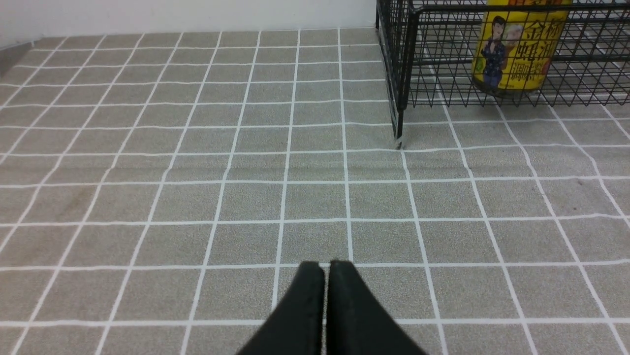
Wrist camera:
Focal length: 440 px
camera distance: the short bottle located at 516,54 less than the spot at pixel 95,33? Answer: Yes.
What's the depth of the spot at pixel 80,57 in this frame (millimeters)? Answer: 513
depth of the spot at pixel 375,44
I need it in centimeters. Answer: 52.2
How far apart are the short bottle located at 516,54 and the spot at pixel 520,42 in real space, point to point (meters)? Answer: 0.010
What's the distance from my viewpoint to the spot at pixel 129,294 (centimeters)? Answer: 27.1
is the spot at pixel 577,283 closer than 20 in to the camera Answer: Yes.
